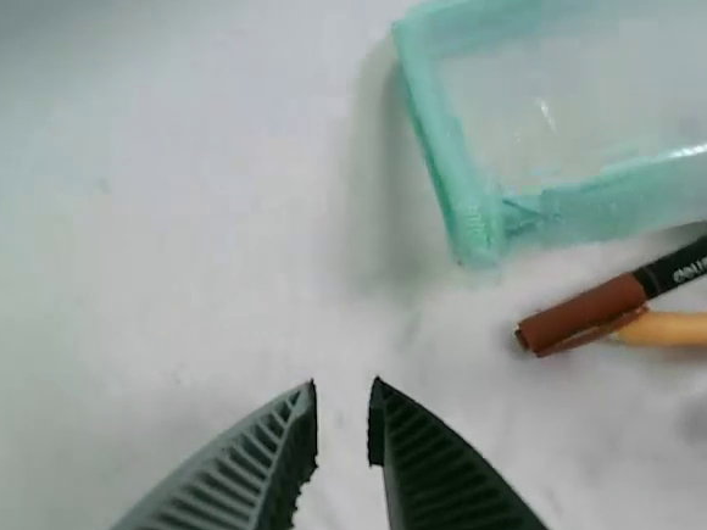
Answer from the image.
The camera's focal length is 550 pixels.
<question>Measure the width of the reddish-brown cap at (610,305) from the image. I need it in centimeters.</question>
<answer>1.4 centimeters</answer>
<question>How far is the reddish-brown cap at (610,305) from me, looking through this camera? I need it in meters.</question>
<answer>0.172 meters</answer>
